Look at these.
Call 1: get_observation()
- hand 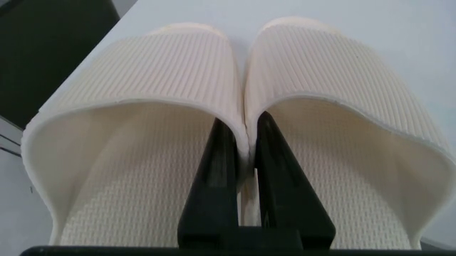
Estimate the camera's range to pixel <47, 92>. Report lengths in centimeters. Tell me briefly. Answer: Roughly 45.8 cm.
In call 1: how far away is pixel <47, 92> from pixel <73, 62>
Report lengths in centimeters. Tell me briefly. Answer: approx 8.3 cm
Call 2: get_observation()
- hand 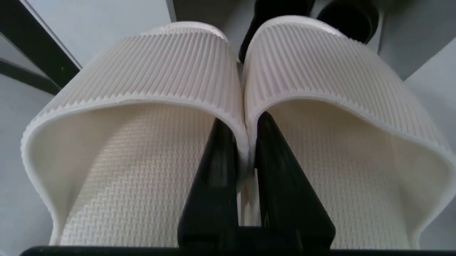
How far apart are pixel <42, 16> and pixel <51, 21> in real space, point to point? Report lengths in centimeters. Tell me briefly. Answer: approx 1.3 cm
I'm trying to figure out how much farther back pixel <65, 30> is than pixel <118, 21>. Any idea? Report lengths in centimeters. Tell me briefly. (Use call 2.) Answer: About 6.1 cm further away.
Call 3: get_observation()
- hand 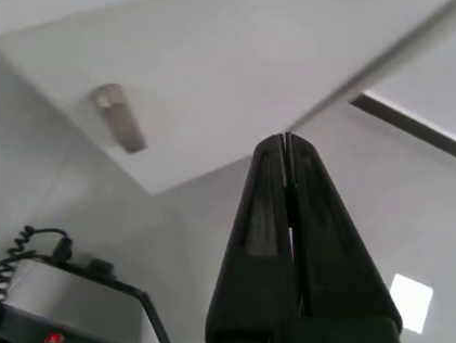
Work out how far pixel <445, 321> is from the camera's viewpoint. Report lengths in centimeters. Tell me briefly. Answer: Depth: 103.7 cm.
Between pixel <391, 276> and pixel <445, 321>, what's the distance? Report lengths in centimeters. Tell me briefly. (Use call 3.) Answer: About 23.1 cm.
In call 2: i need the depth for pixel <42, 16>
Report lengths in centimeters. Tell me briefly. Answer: Its depth is about 35.3 cm.
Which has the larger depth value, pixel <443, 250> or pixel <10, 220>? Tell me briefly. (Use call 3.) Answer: Pixel <443, 250>.
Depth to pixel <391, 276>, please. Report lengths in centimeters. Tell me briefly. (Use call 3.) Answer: It's 103.1 cm away.
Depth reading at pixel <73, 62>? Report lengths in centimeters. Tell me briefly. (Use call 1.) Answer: About 49.4 cm from the camera.
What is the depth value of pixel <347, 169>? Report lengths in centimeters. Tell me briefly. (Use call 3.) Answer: Close to 104.3 cm.
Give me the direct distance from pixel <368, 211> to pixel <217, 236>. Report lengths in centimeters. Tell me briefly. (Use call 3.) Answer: Close to 46.2 cm.
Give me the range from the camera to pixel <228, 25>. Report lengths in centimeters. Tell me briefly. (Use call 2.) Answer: That's 47.2 cm.
